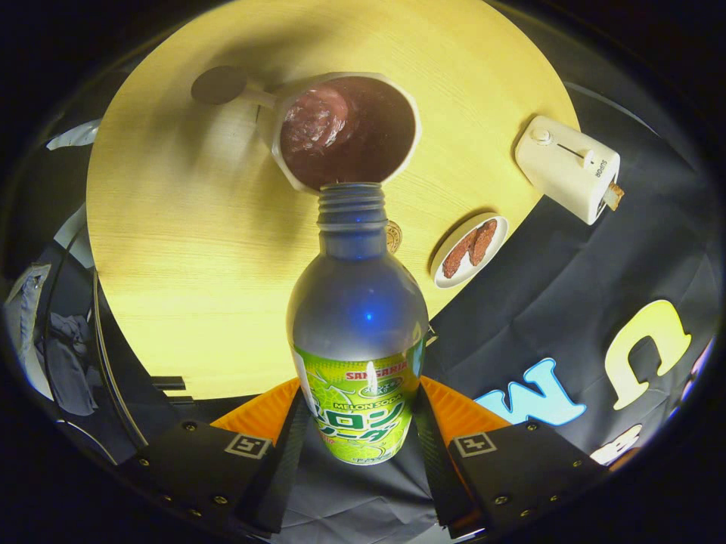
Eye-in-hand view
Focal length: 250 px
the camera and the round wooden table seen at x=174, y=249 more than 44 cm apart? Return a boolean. False
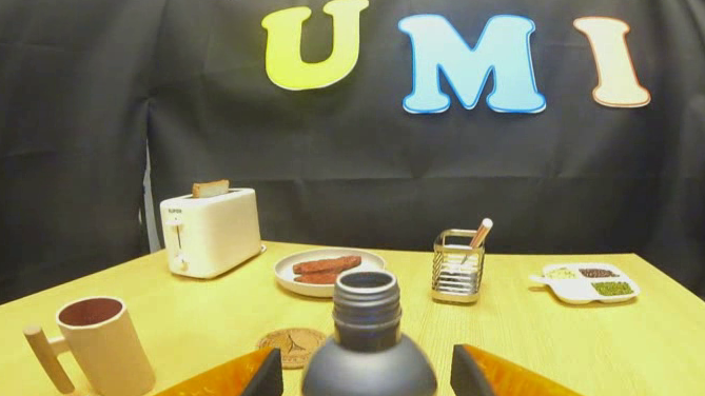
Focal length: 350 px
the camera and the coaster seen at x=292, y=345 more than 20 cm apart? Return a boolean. True
